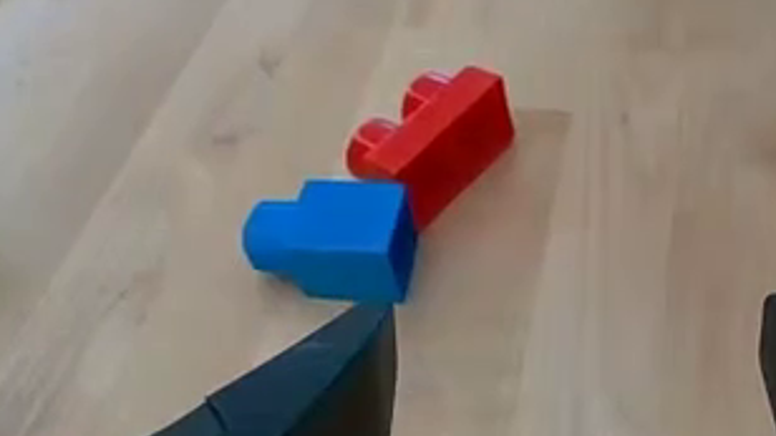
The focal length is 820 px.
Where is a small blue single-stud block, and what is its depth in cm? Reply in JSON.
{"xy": [328, 238], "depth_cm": 28.0}
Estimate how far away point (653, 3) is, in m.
0.398
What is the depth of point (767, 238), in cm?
30.4
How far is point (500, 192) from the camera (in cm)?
33.0
